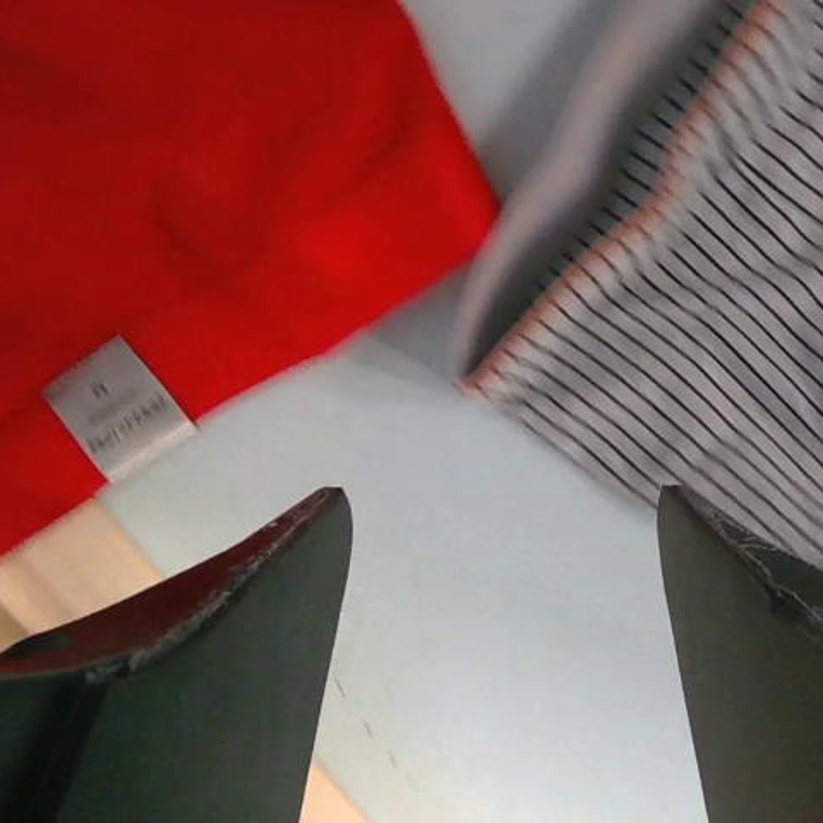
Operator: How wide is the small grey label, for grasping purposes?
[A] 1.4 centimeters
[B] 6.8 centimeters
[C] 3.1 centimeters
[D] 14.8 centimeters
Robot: C
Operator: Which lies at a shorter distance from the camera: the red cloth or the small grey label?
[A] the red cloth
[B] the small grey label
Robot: A
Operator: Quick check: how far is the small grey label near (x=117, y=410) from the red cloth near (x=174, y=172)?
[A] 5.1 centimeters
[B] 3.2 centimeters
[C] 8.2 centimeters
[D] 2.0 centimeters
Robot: C
